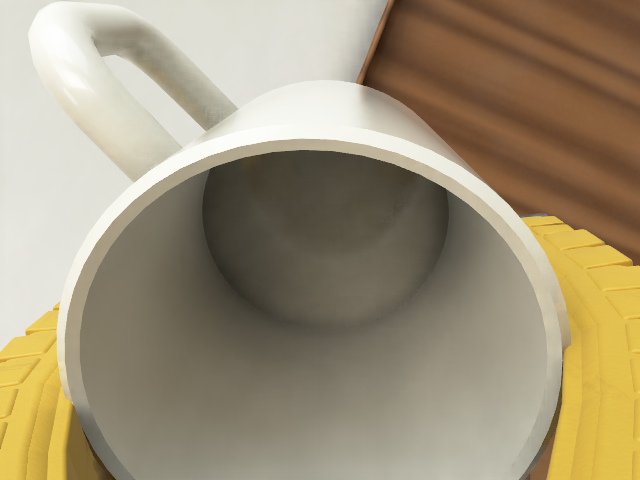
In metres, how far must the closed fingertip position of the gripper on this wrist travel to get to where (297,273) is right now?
0.029

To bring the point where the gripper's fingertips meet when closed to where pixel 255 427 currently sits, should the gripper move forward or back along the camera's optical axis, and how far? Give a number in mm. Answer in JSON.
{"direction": "back", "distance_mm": 18}

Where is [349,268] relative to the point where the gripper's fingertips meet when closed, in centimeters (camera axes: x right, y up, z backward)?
(0.7, 0.4, -2.5)

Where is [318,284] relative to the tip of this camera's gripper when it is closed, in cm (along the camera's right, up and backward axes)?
(-0.3, -0.2, -2.8)

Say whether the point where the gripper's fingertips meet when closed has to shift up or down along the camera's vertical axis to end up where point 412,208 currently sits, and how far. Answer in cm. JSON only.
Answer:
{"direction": "up", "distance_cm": 2.3}

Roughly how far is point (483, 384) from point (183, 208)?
8.9 cm

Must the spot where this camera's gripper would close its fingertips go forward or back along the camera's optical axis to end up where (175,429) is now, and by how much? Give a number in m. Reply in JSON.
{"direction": "back", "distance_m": 0.036}

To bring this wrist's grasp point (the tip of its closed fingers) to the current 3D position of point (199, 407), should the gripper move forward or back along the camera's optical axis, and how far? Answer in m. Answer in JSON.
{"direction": "back", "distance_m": 0.025}

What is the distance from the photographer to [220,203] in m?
0.187

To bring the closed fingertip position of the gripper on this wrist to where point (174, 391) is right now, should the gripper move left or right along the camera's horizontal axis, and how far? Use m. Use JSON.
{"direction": "left", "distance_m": 0.037}

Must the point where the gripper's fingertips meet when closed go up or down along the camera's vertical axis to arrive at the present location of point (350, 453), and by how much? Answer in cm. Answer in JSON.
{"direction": "down", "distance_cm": 3.9}

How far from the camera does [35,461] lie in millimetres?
90

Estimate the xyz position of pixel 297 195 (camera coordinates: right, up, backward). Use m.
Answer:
(-0.007, 0.014, -0.185)

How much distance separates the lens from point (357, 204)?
0.186m

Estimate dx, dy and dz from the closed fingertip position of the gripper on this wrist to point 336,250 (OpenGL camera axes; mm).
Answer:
(3, 10, -23)

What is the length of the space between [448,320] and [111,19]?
0.112 m

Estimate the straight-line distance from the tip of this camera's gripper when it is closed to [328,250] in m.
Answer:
0.025

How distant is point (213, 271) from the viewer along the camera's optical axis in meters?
0.190

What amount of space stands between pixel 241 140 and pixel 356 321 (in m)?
0.121

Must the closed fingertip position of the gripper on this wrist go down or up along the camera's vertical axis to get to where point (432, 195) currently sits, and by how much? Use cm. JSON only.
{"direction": "up", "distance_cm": 2.7}
